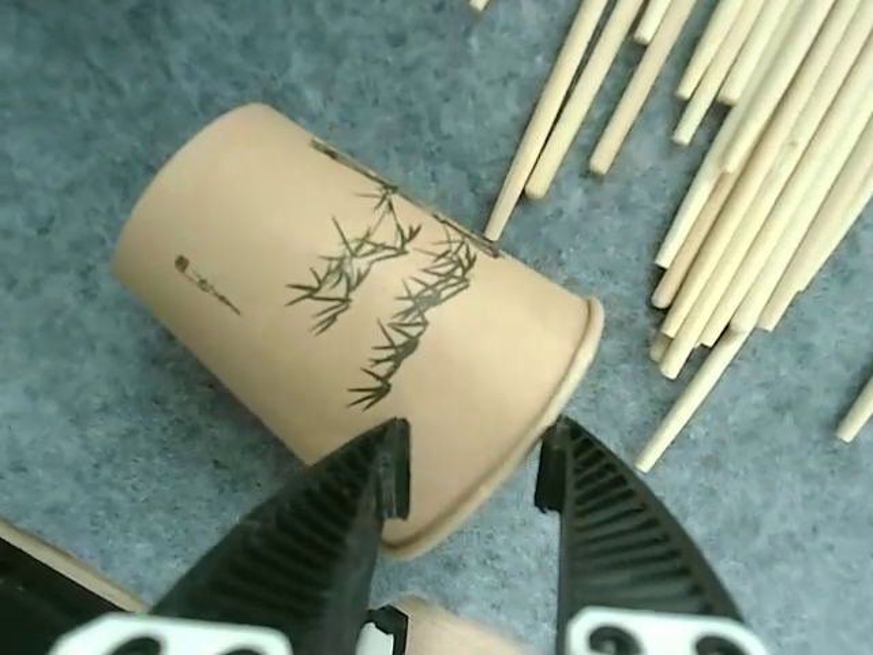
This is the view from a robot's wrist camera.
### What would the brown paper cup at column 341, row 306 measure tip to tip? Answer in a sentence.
That's around 10.2 centimeters.

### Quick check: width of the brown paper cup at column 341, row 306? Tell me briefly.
About 6.5 centimeters across.

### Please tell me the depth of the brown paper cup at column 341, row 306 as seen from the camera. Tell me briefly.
About 13.3 centimeters.

